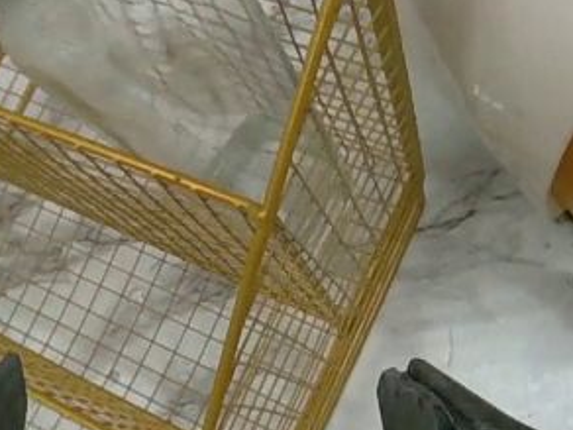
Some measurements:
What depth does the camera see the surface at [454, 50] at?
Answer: 251 mm
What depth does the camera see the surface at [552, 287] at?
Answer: 371 mm
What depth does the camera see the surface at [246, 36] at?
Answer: 209 mm
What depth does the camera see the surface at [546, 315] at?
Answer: 368 mm
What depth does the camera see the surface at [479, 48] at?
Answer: 234 mm
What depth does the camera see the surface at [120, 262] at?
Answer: 427 mm
